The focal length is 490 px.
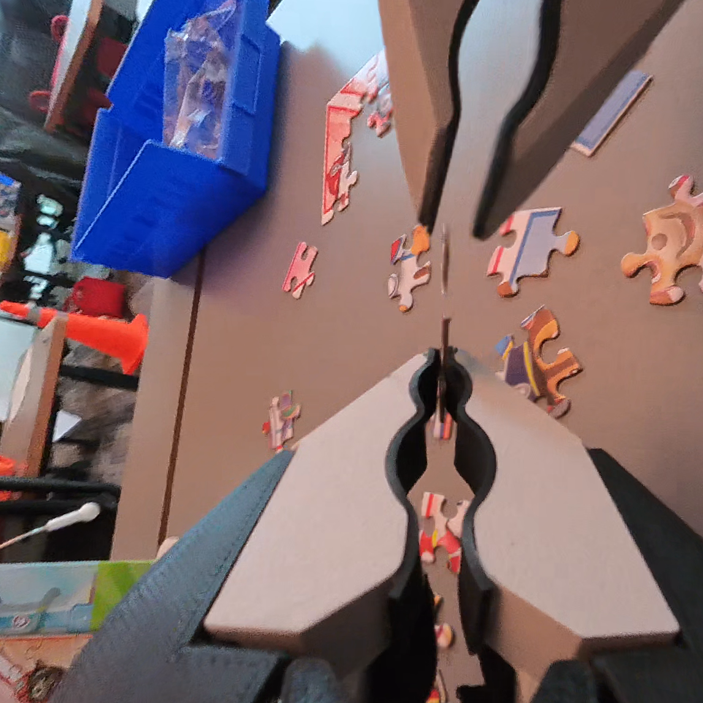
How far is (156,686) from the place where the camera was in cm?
5.9

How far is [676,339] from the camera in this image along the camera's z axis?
16.6 cm

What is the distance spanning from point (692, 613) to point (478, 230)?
0.095 m

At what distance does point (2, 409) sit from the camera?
11.903ft

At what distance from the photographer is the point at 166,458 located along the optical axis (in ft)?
1.850

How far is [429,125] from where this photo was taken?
0.107m

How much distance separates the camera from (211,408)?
1.644 feet

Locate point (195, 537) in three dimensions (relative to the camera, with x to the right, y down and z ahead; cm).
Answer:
(-2.3, 3.0, 8.0)

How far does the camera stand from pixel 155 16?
0.591m

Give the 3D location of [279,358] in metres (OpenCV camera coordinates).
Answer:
(-0.052, 0.009, 0.416)

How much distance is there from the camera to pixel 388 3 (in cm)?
10.4

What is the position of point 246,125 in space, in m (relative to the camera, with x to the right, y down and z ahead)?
(-0.085, -0.197, 0.497)

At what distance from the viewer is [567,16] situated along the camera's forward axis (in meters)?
0.094

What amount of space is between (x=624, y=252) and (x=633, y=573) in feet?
0.552
